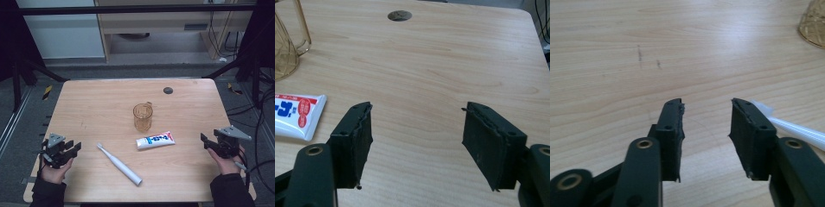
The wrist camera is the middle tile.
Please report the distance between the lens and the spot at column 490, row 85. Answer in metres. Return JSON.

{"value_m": 0.245}

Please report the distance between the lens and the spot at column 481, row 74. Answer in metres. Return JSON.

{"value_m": 0.259}

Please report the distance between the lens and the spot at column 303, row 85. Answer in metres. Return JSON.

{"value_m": 0.242}

